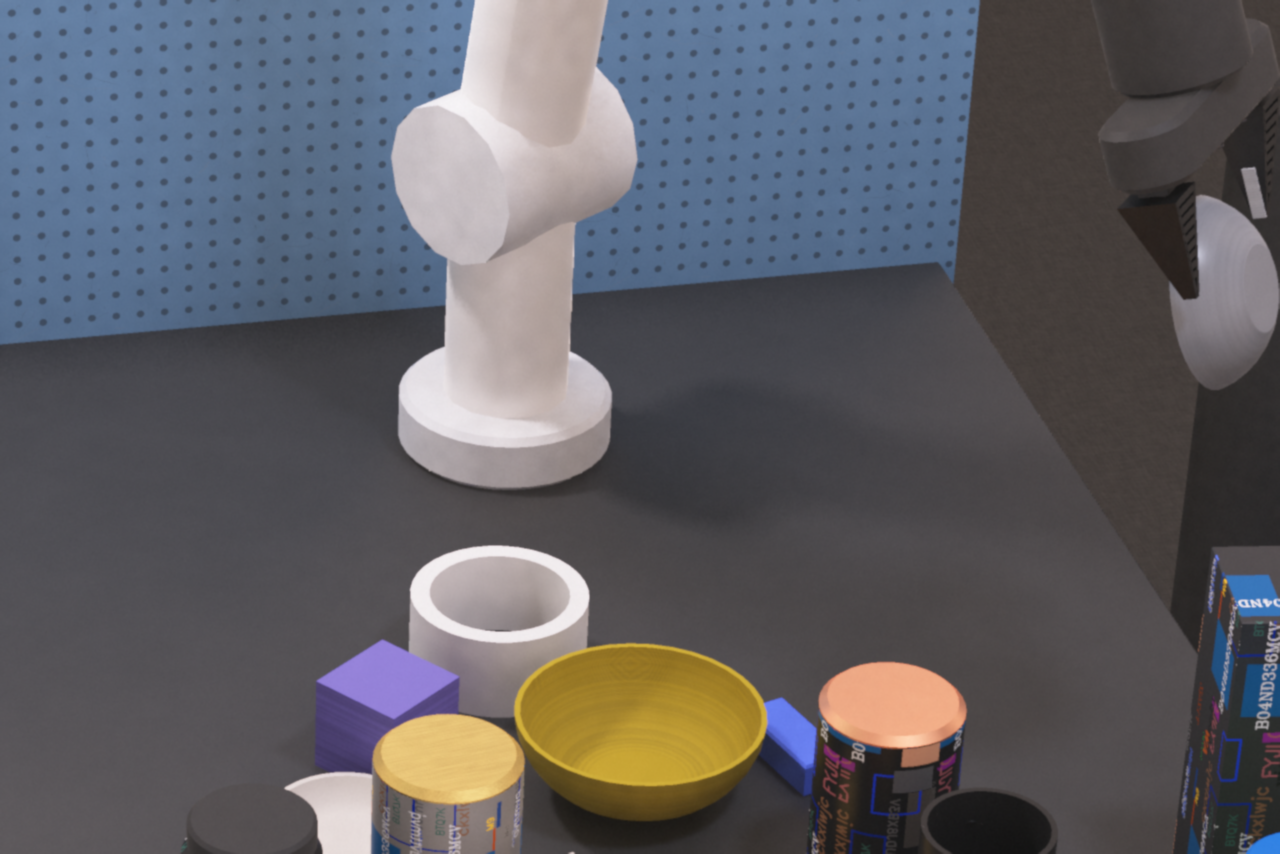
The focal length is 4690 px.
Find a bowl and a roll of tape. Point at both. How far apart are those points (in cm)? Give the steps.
Bowl: at (1226, 297), depth ≈ 228.5 cm
Roll of tape: at (496, 602), depth ≈ 257.1 cm
Offset in the image plane ≈ 39.8 cm
Depth offset = 257.1 - 228.5 = 28.6 cm
Distance = sqrt(offset in the image plane^2 + depth offset^2) = sqrt(39.8^2 + 28.6^2) = 49.0 cm
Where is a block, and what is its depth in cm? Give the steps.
Pixel: (376, 703)
Edges: (315, 748), (433, 665)
Span in pixels = sqrt((433 - 315)^2 + (748 - 665)^2) = 144 px
Actual span ≈ 7.6 cm
Distance = focal length * actual span / span in pixels = 4690 * 7.6 / 144 = 247.5 cm
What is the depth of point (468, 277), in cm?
267.3
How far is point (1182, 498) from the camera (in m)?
4.429
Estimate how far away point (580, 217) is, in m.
2.674
